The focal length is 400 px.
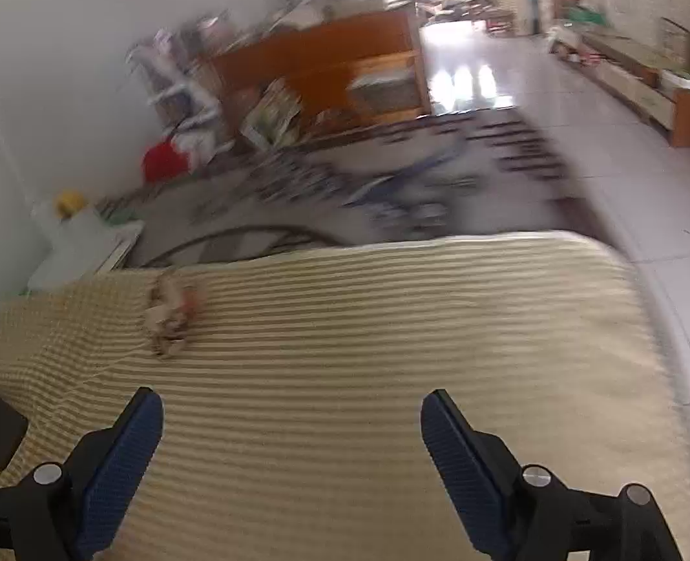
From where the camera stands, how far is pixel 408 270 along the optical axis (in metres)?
0.381

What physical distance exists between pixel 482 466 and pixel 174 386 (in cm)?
33.1

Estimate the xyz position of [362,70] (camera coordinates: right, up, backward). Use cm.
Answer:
(4.0, 36.8, -63.0)

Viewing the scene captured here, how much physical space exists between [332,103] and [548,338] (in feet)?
1.861

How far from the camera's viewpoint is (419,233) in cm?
42.2

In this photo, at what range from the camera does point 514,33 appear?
12.498ft

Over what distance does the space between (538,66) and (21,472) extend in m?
3.928

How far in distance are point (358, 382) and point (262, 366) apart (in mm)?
90

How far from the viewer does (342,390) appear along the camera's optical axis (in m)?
0.304

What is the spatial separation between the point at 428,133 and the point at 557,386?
44.9cm

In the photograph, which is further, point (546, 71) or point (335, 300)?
point (546, 71)

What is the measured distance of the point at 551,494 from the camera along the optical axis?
0.220 ft

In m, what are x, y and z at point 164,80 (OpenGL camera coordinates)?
(-0.500, 0.587, -0.958)

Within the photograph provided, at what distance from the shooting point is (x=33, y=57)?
0.579m

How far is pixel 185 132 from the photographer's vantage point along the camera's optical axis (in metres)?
1.044

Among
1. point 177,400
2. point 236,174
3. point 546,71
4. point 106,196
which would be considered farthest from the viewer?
point 546,71

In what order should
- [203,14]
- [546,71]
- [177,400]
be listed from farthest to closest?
[546,71]
[203,14]
[177,400]

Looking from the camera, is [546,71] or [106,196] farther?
[546,71]

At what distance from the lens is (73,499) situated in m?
0.058

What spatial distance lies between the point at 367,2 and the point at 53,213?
11.317 feet

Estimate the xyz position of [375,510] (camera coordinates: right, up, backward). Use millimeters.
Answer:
(24, -150, -229)

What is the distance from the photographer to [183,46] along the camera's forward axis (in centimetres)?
109.0

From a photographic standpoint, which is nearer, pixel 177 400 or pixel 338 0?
pixel 177 400
